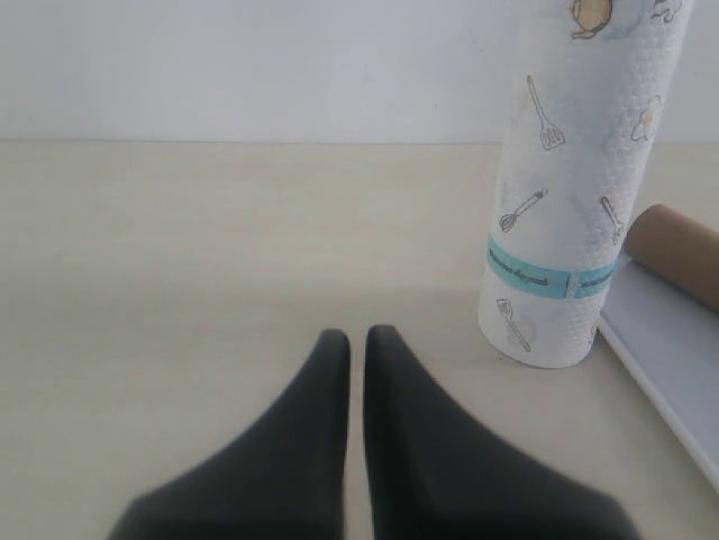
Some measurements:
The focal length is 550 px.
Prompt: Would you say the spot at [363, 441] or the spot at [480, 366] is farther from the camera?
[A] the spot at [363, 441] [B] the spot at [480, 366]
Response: B

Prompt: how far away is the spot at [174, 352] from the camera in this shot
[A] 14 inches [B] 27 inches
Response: A

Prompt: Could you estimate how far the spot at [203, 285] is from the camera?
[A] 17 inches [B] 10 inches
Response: A

